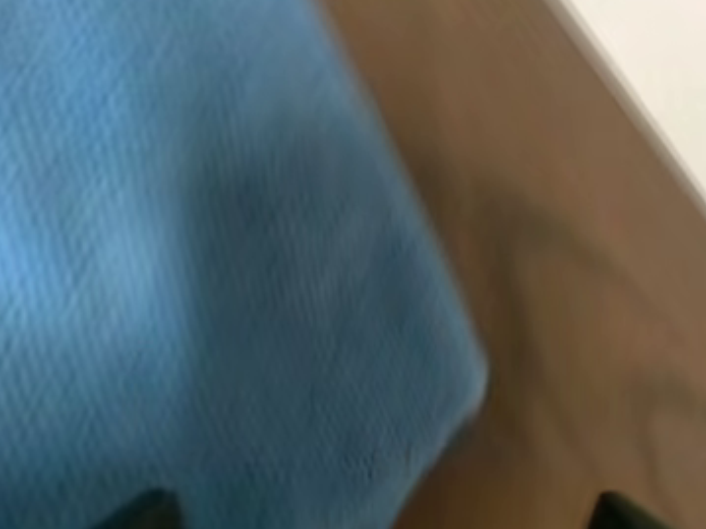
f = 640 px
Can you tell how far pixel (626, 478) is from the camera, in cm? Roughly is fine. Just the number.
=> 21
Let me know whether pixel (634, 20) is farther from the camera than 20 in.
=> No
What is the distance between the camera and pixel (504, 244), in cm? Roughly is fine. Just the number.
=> 20
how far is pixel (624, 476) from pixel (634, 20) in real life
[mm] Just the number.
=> 172
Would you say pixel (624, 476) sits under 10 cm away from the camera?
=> No
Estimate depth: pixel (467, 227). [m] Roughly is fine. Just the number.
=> 0.19
